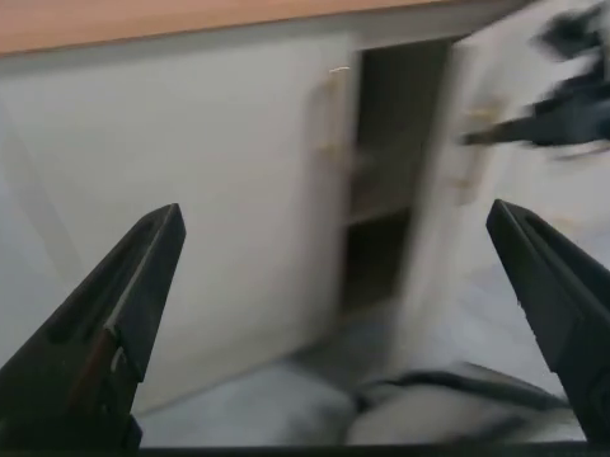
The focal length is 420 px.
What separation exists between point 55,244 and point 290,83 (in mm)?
332

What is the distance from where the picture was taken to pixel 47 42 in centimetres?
34.5

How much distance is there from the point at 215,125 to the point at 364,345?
0.69 m

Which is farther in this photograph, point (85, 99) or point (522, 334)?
point (522, 334)

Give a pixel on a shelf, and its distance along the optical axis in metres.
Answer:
(379, 202), 0.716 metres

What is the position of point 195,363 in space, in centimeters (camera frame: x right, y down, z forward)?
(-20.6, 25.4, 77.3)

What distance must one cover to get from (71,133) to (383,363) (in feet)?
2.59

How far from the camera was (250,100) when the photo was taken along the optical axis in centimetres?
47.3

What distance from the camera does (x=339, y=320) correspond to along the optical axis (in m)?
0.95

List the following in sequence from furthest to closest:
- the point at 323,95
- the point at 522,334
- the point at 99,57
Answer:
1. the point at 522,334
2. the point at 323,95
3. the point at 99,57

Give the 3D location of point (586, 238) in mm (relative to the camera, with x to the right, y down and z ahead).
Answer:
(854, 29, 1234)

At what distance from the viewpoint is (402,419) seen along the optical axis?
0.63 m

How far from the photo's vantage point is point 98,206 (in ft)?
1.53

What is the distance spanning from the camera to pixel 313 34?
458 millimetres

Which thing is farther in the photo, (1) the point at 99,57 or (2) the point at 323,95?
(2) the point at 323,95

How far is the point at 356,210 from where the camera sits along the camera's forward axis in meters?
0.70

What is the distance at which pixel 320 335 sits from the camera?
952 mm

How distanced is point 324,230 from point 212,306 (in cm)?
22.2
